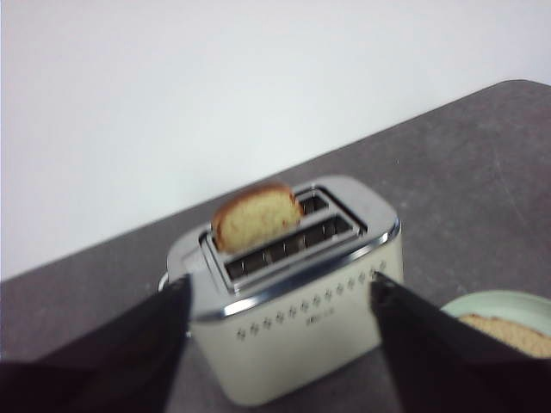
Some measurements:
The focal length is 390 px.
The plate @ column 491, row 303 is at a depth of 19.6 in.
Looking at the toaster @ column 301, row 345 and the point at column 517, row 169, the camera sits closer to the toaster @ column 301, row 345.
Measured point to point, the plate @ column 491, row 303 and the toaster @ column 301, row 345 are 10.2 in apart.
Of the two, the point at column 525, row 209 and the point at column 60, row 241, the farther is the point at column 60, row 241.
